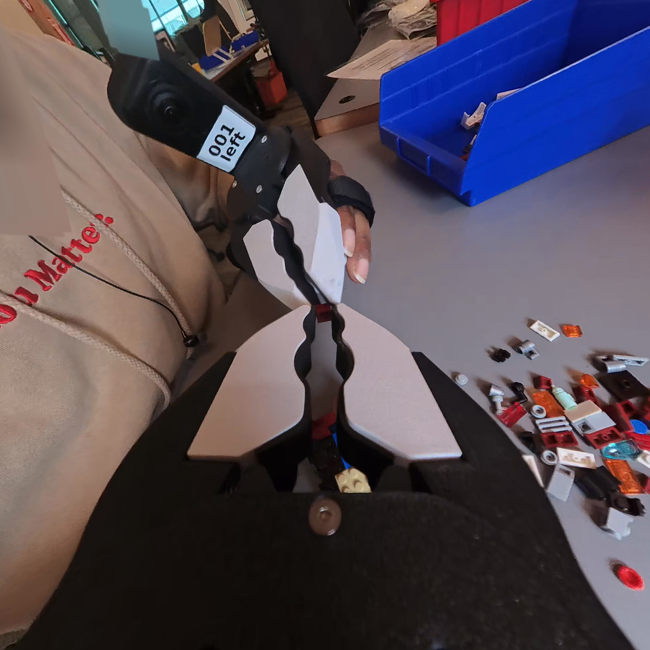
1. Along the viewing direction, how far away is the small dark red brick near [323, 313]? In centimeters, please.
It's about 14.7 cm away.
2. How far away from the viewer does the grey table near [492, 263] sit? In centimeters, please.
It's roughly 25.4 cm from the lens.
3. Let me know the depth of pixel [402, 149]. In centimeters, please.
Around 35.9 cm.
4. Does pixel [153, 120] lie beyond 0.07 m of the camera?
Yep.
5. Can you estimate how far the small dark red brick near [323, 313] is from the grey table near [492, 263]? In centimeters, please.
That's roughly 19.7 cm.
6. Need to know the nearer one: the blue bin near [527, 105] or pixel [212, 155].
Pixel [212, 155] is the nearer one.
